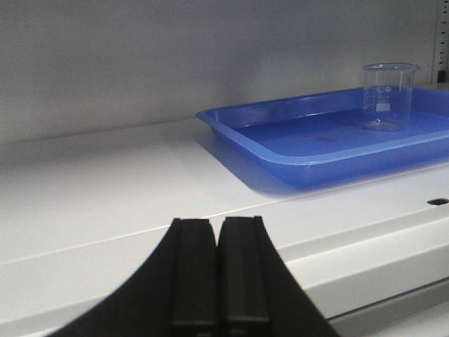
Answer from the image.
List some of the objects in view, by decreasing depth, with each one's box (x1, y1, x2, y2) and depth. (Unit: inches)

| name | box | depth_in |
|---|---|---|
| clear glass beaker | [363, 62, 420, 131] | 16.1 |
| blue plastic tray | [196, 88, 449, 188] | 15.9 |

